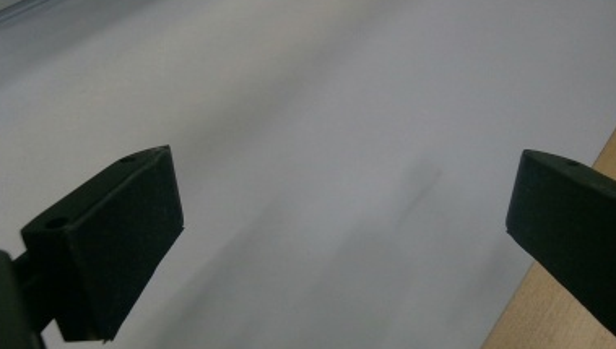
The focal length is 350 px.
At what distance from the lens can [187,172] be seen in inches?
5.49

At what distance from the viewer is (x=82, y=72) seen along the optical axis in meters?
0.17

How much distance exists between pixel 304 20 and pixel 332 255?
125 millimetres

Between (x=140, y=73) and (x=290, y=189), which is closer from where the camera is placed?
(x=290, y=189)

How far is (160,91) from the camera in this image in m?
0.16

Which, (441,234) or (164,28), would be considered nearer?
(441,234)

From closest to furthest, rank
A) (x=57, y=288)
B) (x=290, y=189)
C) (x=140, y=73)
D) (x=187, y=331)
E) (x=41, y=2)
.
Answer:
(x=57, y=288) < (x=187, y=331) < (x=290, y=189) < (x=140, y=73) < (x=41, y=2)

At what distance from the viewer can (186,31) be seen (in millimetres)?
179

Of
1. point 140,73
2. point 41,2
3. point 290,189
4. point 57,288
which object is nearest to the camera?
point 57,288

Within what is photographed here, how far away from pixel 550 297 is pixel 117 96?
0.19 meters

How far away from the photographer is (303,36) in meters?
0.18

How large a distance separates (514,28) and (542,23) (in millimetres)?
17

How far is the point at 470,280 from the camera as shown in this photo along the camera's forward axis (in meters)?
0.12

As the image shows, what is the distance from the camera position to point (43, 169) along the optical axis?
0.14 metres

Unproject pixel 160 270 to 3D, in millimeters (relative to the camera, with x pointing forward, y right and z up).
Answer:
(121, -50, -33)

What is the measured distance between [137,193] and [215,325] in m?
0.06

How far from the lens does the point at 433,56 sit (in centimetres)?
17.1

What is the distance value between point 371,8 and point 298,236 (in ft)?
0.43

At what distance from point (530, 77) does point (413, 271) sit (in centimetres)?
11.7

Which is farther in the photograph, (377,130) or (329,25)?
(329,25)

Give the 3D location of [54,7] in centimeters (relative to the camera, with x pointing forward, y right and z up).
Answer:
(18.6, -13.2, 8.7)

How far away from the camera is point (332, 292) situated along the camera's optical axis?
11.7 centimetres

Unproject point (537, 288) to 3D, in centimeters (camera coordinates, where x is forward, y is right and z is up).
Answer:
(11.8, 7.9, -3.9)
